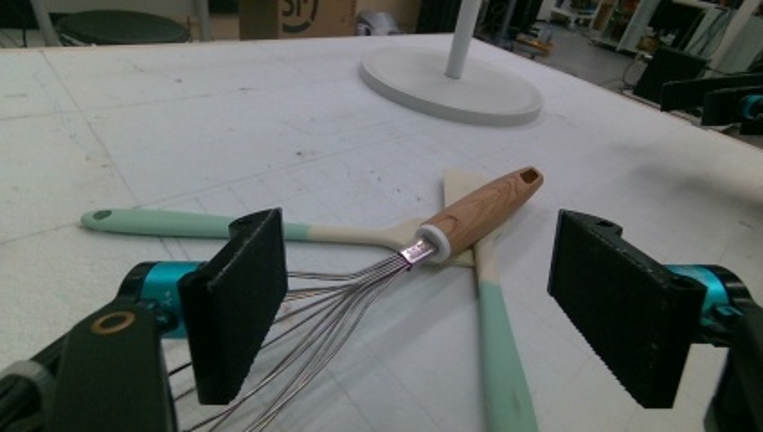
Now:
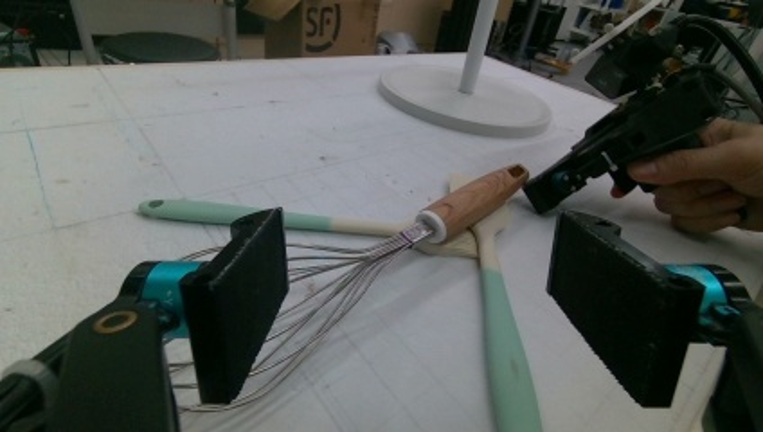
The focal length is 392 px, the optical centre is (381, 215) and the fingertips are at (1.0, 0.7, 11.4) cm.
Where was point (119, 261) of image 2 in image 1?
[54, 289]
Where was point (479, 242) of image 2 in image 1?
[476, 249]
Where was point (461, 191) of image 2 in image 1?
[467, 201]
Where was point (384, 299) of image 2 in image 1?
[377, 327]
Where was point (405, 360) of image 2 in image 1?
[400, 402]
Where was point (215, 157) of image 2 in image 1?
[175, 155]
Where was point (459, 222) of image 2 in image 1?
[465, 237]
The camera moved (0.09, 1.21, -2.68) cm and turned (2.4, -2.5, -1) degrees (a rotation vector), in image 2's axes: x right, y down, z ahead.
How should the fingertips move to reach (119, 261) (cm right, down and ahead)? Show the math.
In image 1: (54, 289)
Lens distortion: small
With the camera's turn undone = (54, 289) rotated by (-2.4, 2.5, 1) degrees = (78, 298)
Parallax in x = 78 - 119 = -41 px
Pixels from centre = 78 - 381 = -303 px
Depth = (focal length * move right - pixels from centre * move ahead) / parallax = (392 * 0.09 - (-303) * (-2.68)) / (-41) = (35.28 - 812.04) / (-41) = -776.76 / (-41) = 18.9 cm
Right of the camera = (x - centre x) * depth / focal length = (119 - 381) * 18.9 / 392 = -12.6 cm
Down from the camera = (y - centre y) * depth / focal length = (261 - 215) * 18.9 / 392 = 2.2 cm
From the fingertips = (right, down, depth) - fingertips = (-12.6, 2.2, 18.9) - (1.0, 0.7, 11.4) = (-13.6, 1.5, 7.5) cm
Would closing now pinch that exact spot? no
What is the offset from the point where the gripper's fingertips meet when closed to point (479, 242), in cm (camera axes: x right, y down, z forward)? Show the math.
In image 1: (476, 249)
Lens distortion: small
With the camera's turn undone = (476, 249) rotated by (-2.4, 2.5, 1) degrees = (494, 268)
Parallax in y = 268 - 242 = 26 px
Pixels from centre = 268 - 215 = 53 px
Depth = (focal length * move down - pixels from centre * move ahead) / parallax = (392 * 1.21 - 53 * (-2.68)) / 26 = (474.32 - (-142.04)) / 26 = 616.36 / 26 = 23.7 cm
Right of the camera = (x - centre x) * depth / focal length = (479 - 381) * 23.7 / 392 = 5.9 cm
Down from the camera = (y - centre y) * depth / focal length = (242 - 215) * 23.7 / 392 = 1.6 cm
From the fingertips = (right, down, depth) - fingertips = (5.9, 1.6, 23.7) - (1.0, 0.7, 11.4) = (4.9, 0.9, 12.3) cm
Would closing now pinch that exact spot? no
